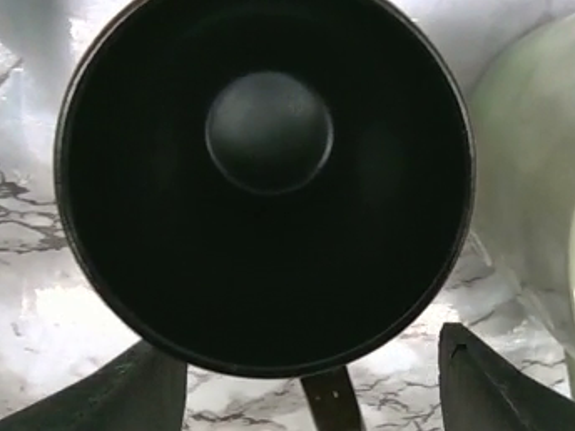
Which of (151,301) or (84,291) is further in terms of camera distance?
(84,291)

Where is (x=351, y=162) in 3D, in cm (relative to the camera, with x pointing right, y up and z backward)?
(1.6, 1.3, -16.3)

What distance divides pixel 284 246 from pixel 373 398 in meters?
0.080

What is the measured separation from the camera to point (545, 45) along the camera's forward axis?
151mm

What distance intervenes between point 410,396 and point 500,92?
0.345ft

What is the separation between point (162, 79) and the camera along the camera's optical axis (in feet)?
0.418

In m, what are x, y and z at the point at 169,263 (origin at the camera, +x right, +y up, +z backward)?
(-0.023, -0.009, -0.128)

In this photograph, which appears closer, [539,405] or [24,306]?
[539,405]

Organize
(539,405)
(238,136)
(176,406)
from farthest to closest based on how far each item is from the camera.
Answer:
1. (238,136)
2. (176,406)
3. (539,405)

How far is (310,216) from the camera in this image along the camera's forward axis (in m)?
0.168

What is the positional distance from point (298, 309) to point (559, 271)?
50mm

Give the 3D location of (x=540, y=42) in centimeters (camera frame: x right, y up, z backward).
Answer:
(6.1, 4.2, -15.7)

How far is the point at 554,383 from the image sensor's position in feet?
0.696

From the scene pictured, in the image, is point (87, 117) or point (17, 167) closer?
point (87, 117)

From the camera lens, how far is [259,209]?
0.175 meters

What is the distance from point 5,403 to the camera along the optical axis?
20.6 cm

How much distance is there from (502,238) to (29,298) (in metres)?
0.137

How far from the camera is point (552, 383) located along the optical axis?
0.212 metres

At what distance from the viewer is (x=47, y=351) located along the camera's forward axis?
0.664 feet

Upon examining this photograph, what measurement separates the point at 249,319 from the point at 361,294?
0.073 feet

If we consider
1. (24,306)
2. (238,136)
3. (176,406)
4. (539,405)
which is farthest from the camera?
(24,306)

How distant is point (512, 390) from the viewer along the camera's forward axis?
0.319 feet

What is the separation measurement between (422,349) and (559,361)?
0.157 feet
